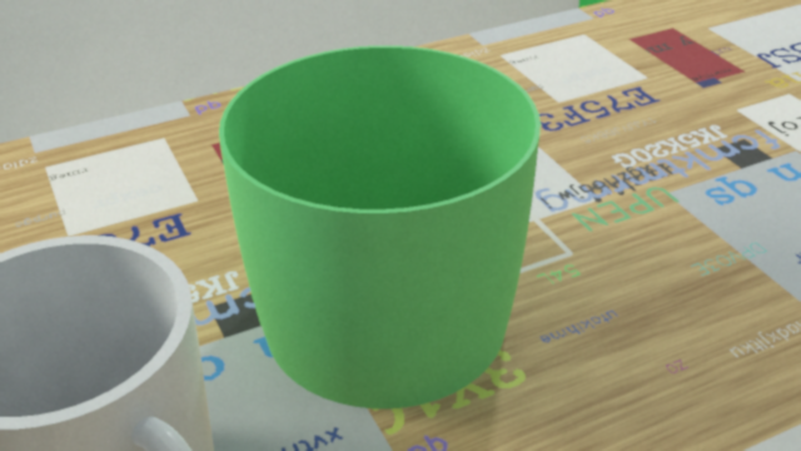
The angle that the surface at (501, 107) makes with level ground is 89°.
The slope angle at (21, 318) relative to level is 88°.
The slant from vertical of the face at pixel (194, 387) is 2°.
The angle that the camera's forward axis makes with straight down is 53°.
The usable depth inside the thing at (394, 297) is 4in.
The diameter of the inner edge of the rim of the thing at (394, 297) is 5in.
